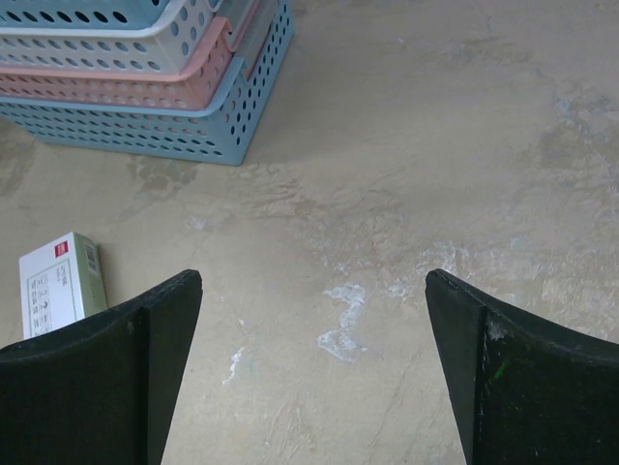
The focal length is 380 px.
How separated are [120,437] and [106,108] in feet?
0.985

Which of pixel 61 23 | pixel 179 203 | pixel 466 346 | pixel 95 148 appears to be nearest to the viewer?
pixel 466 346

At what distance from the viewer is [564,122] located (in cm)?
32.2

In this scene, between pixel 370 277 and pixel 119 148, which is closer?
pixel 370 277

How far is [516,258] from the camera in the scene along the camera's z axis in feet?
0.930

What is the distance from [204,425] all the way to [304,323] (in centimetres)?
10.4

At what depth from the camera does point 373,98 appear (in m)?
0.374

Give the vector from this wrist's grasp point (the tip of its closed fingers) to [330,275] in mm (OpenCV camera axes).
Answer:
(13, 15, 157)

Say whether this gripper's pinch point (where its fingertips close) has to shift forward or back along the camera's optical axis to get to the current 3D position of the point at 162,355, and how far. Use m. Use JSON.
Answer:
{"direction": "back", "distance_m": 0.036}

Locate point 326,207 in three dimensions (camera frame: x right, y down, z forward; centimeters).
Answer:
(0.9, -2.6, 33.3)

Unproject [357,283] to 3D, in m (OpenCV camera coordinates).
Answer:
(0.033, 0.036, 0.300)

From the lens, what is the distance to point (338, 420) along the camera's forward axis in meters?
0.262

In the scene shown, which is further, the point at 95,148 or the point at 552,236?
the point at 95,148

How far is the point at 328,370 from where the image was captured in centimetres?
27.7

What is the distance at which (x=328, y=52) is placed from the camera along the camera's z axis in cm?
41.3

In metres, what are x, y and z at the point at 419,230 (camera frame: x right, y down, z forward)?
(0.084, -0.006, 0.308)

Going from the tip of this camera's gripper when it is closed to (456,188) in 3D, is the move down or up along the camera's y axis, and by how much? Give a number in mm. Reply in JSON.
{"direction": "up", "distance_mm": 57}

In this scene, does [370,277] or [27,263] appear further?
[27,263]

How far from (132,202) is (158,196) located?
2.9cm

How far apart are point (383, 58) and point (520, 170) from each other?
183 mm

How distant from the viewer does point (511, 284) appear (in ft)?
0.908

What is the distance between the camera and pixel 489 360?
0.096m

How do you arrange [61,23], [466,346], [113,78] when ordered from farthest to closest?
1. [113,78]
2. [61,23]
3. [466,346]

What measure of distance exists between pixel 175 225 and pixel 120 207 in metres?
0.070

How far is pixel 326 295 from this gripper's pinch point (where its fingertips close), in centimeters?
15.4

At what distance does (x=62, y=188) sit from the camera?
406 mm

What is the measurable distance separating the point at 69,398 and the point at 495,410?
94mm
